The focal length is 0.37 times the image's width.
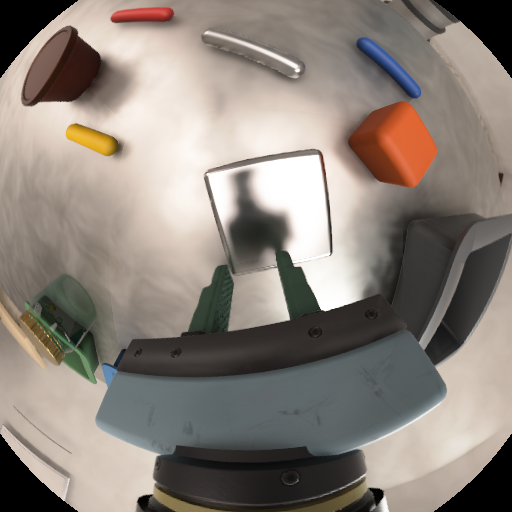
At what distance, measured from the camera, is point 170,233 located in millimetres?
150

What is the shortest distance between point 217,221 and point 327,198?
3.32 inches

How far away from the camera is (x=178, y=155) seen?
0.123 meters

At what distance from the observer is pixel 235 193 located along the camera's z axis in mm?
127

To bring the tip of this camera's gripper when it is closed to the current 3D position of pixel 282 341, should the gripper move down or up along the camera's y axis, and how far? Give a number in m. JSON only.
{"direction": "down", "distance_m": 0.017}

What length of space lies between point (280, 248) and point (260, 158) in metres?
0.069

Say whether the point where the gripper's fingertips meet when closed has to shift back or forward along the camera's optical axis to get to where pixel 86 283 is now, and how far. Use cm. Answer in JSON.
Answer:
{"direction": "forward", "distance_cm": 1.9}

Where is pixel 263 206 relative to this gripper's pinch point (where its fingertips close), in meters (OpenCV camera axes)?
(0.007, -0.046, -0.021)

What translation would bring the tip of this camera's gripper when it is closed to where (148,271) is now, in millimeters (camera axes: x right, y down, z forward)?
(-105, 5, 13)

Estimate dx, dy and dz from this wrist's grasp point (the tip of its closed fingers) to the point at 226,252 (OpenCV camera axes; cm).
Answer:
(-2.1, -1.3, -0.5)

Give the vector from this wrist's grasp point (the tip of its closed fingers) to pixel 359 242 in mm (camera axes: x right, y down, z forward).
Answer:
(99, -23, 5)

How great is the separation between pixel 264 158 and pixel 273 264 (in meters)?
0.082

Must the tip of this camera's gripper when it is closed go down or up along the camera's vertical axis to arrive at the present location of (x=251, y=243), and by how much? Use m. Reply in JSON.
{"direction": "up", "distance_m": 0.020}

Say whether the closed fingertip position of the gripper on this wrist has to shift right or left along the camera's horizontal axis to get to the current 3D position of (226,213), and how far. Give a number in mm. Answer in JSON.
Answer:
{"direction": "left", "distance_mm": 19}

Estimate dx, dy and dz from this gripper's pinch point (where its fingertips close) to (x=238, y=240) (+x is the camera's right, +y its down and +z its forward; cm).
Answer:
(-1.1, -2.2, -1.1)

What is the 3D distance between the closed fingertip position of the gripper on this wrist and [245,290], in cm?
3.3

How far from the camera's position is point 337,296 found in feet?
0.602

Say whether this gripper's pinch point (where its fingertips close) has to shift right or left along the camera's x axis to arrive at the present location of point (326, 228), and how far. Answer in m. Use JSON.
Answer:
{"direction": "right", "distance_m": 0.057}

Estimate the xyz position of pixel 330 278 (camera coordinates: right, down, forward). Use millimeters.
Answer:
(73, 22, 173)

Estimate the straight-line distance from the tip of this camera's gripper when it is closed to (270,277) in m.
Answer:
0.025
